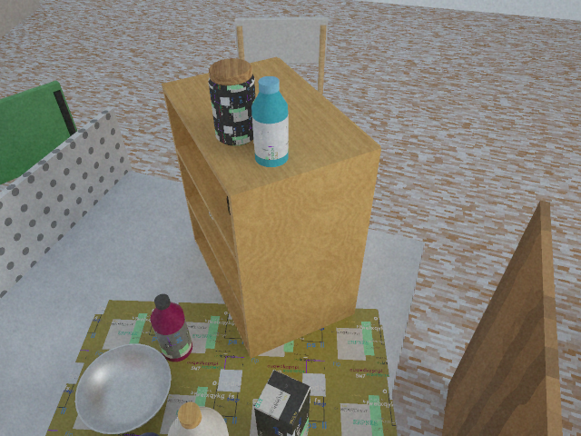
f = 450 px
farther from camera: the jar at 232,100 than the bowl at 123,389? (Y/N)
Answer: N
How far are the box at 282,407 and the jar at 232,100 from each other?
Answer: 491mm
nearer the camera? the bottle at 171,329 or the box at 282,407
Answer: The box
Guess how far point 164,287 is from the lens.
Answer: 1139mm
